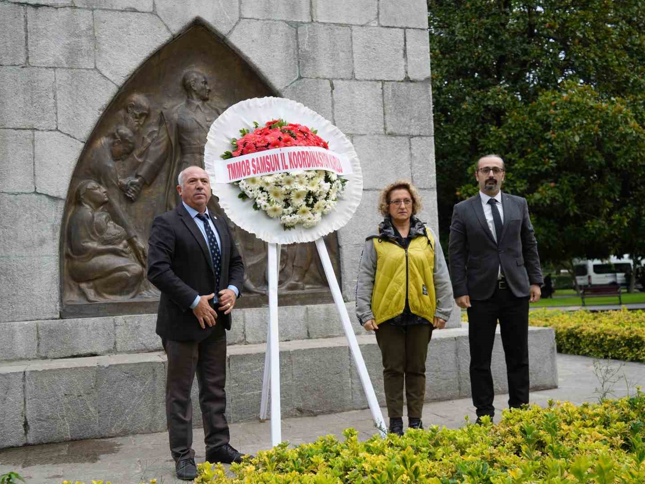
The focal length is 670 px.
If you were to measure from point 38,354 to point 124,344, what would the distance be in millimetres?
715

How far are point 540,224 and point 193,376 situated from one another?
10216mm

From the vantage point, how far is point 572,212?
12.4m

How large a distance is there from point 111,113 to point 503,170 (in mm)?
3642

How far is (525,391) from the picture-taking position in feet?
16.6

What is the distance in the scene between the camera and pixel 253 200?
4649 millimetres

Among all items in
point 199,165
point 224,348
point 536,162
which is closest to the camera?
point 224,348

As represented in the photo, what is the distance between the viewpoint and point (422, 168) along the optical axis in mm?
7087

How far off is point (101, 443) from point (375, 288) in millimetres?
2474

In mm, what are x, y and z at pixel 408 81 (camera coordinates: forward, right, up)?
(7109, 918, 1708)

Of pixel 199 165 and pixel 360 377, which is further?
pixel 199 165

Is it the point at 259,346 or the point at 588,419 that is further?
the point at 259,346

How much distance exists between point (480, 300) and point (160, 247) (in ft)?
7.84

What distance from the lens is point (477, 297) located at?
16.5 feet

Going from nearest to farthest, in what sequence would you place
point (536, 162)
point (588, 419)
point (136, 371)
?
point (588, 419) < point (136, 371) < point (536, 162)

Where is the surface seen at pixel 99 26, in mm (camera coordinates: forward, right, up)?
(6144, -2058, 1988)

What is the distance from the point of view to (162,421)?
553 centimetres

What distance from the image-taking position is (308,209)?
468cm

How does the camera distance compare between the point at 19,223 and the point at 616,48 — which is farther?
the point at 616,48

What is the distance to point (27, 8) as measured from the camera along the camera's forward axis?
593 centimetres

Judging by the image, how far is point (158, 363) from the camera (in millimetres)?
5521

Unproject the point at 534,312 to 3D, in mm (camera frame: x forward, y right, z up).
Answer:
(12226, 3874, -1290)

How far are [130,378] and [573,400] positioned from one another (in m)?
3.87
